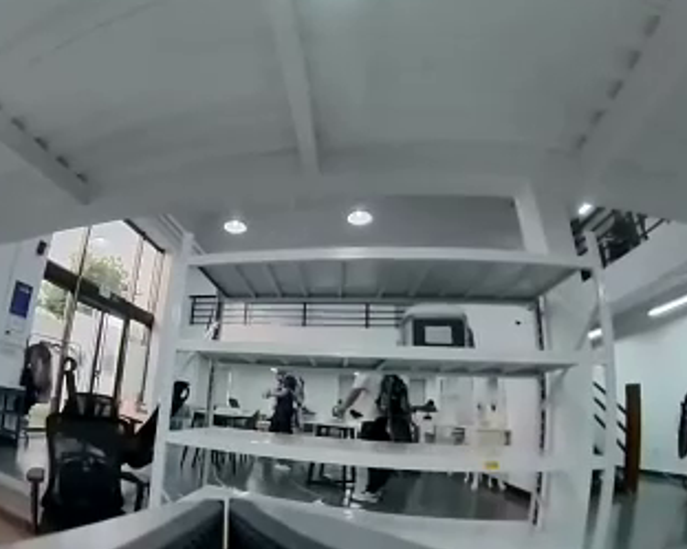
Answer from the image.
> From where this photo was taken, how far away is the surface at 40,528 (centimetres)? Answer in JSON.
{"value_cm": 84.6}
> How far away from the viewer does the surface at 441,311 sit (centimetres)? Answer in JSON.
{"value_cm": 158.0}
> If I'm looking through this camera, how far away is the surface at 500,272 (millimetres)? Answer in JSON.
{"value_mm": 1633}
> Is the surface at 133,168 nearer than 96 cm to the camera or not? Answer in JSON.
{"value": false}
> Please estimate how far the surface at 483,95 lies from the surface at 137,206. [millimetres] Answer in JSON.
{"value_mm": 2515}
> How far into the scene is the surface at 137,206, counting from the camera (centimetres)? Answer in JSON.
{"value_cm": 234.3}
